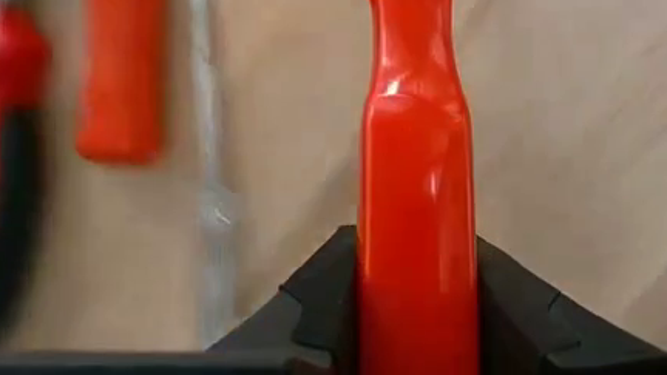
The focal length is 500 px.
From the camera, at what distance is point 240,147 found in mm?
152

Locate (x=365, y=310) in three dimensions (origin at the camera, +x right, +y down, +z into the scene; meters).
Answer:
(0.005, 0.020, 0.081)

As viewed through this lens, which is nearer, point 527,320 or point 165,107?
point 527,320

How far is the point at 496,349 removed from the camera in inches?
2.96

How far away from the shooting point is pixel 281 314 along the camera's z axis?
70 millimetres

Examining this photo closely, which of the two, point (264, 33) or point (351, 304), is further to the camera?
point (264, 33)

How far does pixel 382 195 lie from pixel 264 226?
0.250 ft

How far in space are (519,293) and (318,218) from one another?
8.0cm

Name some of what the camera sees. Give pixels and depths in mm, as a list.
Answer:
- screwdriver [416,193]: 82 mm

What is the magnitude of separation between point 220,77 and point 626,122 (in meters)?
0.114

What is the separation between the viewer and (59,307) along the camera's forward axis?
16.4 cm

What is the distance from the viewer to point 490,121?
0.131 metres

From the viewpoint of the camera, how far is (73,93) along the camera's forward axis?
0.156m

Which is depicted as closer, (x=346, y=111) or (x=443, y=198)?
(x=443, y=198)

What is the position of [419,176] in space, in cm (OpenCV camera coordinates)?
(1.4, -0.2, 8.2)

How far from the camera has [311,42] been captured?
0.140m

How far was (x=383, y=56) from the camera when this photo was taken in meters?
0.088

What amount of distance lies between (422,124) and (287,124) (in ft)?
0.230
